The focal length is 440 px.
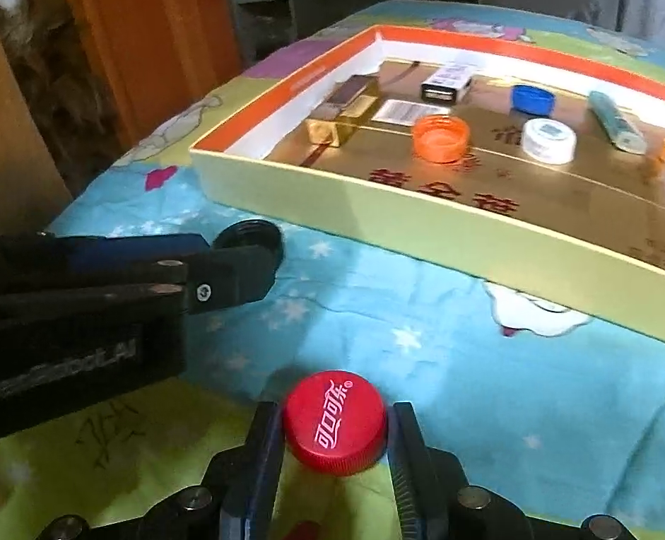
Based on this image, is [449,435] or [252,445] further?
[449,435]

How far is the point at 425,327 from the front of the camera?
0.511 ft

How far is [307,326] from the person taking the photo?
16.3 centimetres

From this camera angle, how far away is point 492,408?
13.0 cm

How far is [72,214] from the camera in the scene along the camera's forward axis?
24.2 cm

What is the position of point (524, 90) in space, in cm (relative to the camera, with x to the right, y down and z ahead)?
(12.8, -12.3, 25.6)

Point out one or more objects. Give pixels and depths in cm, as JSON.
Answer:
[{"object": "red cola cap", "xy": [336, 431], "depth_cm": 11.2}]

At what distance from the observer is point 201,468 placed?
12.6 cm

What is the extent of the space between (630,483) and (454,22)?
514 mm

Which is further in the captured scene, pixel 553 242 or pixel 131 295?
pixel 553 242

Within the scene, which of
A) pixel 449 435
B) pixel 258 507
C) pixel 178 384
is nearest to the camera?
pixel 258 507

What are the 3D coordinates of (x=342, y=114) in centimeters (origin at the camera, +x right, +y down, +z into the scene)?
(0.5, -8.9, 23.8)

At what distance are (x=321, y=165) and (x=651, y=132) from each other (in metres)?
0.238

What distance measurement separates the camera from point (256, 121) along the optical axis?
242 mm

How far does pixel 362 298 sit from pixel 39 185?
232 millimetres

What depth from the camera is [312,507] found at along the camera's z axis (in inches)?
4.53

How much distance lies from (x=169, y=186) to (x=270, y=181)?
8.8 cm

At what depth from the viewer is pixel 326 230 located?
19.6 centimetres
